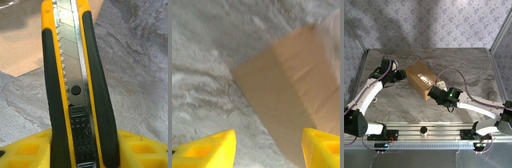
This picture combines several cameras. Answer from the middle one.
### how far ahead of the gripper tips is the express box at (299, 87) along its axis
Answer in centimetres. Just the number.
3.6

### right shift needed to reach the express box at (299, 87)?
Yes

